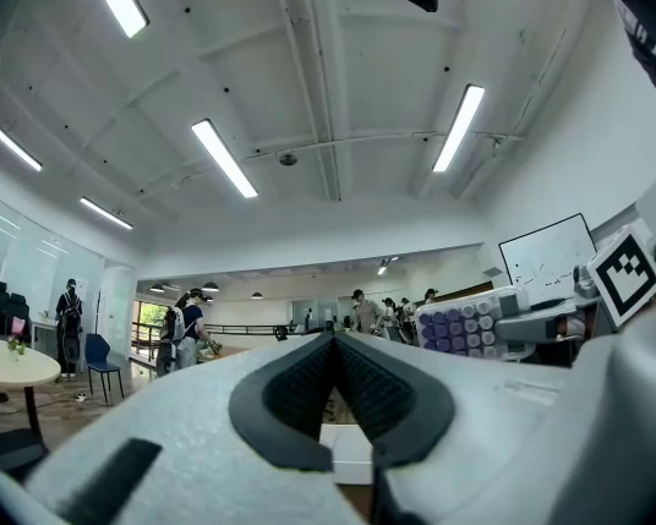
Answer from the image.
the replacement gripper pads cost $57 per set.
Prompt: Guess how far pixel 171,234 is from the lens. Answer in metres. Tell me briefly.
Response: I'd say 3.76 m.

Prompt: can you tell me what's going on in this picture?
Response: it's a wide-angle view past a gripper into a bright, white-ceilinged room with several people standing around, a whiteboard on the right and a round table on the left.

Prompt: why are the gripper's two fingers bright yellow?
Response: they're not yellow, they're black.

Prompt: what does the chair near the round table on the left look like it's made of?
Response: the seat and back look like molded plastic, on thin dark legs that seem to be metal.

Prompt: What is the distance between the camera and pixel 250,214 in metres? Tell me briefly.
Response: Its depth is about 3.57 m.

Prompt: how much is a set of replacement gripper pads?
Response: $57 per set

